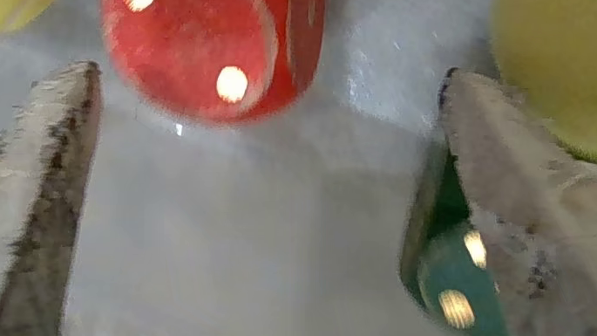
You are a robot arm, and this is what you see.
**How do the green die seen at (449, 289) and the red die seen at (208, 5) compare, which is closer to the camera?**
the red die

